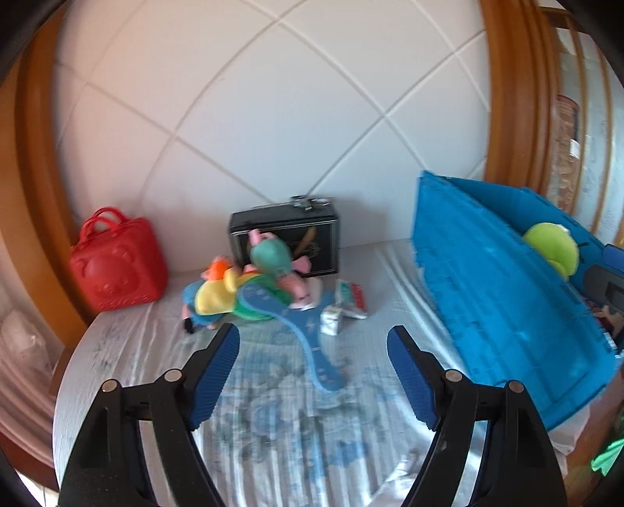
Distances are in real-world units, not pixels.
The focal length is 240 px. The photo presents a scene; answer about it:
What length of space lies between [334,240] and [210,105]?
489mm

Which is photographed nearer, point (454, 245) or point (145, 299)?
point (454, 245)

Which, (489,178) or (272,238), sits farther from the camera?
(489,178)

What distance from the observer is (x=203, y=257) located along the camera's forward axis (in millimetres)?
703

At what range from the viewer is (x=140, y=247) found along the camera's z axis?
19.60 inches

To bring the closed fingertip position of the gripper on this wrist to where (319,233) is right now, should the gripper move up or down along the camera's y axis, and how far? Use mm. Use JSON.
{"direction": "up", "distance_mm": 110}

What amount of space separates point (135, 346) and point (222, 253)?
38.7 centimetres

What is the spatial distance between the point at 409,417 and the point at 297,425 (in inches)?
7.59

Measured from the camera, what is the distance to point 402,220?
0.78 metres

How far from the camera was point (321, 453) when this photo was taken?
29.1 centimetres

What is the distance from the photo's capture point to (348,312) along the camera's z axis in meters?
0.52

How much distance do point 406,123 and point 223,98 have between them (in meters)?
0.53

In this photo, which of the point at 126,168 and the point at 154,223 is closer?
the point at 126,168

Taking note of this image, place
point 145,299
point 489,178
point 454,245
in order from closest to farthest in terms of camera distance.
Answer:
point 454,245
point 145,299
point 489,178

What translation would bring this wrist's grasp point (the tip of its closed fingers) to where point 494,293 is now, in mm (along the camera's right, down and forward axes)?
(260, 8, 134)

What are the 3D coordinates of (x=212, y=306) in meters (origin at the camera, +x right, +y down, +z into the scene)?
(-0.188, 0.082, 0.426)

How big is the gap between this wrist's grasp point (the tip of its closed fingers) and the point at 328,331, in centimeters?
38.2

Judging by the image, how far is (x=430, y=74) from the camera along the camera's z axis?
19.88 inches

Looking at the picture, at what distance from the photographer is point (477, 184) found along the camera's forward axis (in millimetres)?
502

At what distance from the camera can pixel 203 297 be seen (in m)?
0.42

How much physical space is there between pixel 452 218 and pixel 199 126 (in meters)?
0.62

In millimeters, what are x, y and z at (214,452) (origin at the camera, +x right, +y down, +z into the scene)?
(-160, 314, 282)

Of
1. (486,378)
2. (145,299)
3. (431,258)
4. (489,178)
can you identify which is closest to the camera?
(486,378)

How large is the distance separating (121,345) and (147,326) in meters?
0.10

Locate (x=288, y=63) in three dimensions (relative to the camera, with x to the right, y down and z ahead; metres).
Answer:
(-0.057, -0.515, 0.454)

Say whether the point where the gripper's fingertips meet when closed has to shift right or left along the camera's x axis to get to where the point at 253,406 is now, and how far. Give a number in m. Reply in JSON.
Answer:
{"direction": "left", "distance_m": 0.102}

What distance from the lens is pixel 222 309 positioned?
440 millimetres
